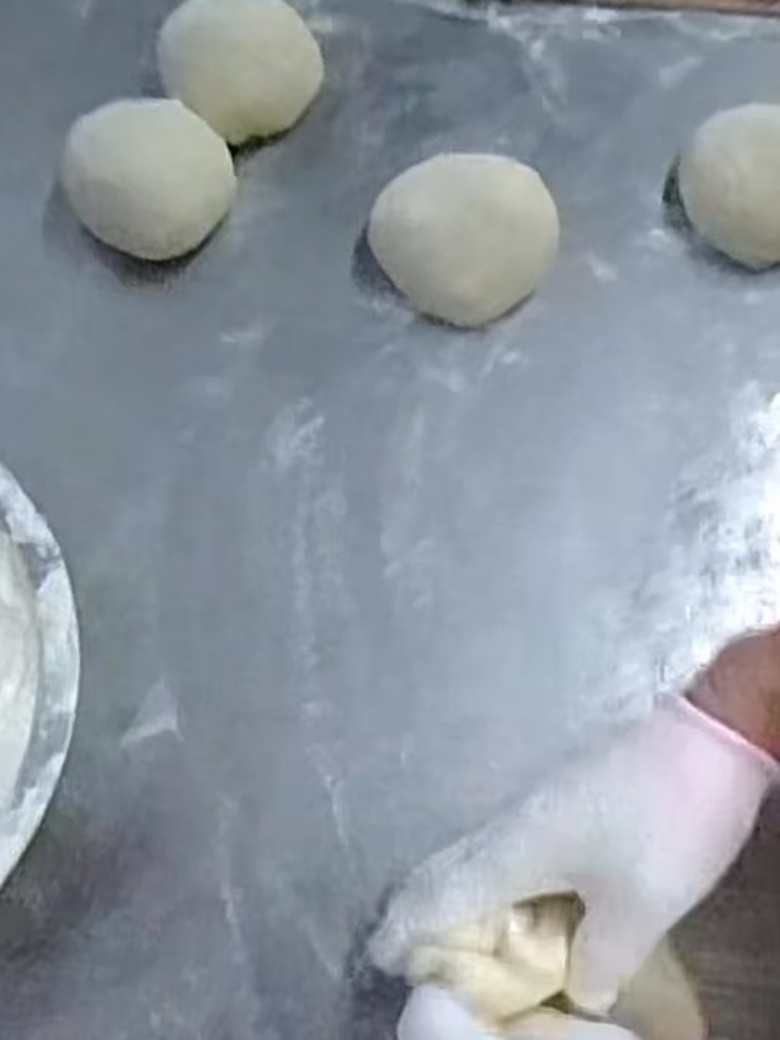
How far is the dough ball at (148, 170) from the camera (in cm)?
65.3
